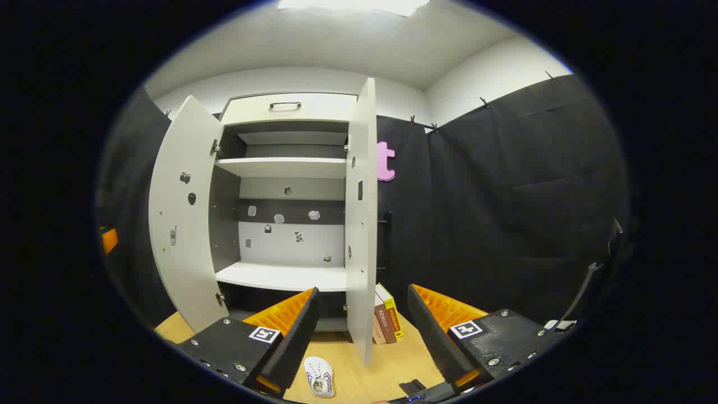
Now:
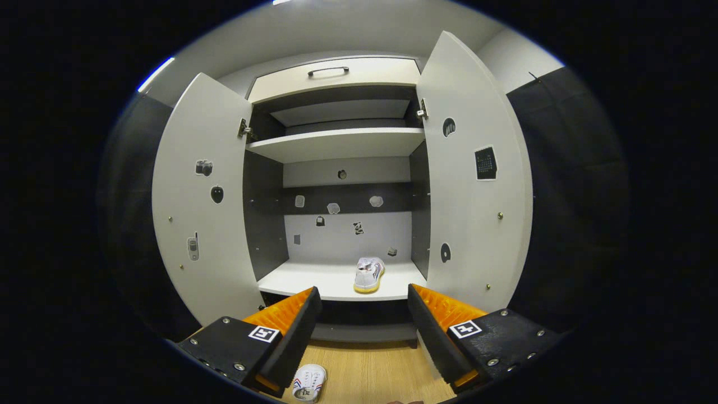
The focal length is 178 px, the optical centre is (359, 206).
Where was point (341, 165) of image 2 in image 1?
[288, 183]
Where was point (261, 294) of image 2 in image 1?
[218, 283]
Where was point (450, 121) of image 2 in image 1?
[354, 158]
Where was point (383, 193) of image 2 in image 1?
[320, 209]
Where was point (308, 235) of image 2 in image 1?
[258, 240]
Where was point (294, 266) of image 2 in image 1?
[245, 265]
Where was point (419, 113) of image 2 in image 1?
[345, 147]
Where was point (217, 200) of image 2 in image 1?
[192, 203]
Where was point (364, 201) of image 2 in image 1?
[304, 214]
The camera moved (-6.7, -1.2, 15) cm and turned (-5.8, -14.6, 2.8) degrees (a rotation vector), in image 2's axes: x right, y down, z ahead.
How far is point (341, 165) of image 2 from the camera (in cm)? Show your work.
Same point in image 1: (288, 183)
Lens distortion: small
Corrected for the turn = (288, 183) rotated by (5.8, 14.6, -2.8) degrees = (335, 169)
Shift in x = 335 - 341 = -6 px, too small to triangulate
Depth ~ 69.0 cm
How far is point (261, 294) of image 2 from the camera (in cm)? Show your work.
Same point in image 1: (218, 283)
Lens distortion: too large to triangulate
Depth ~ 43.9 cm
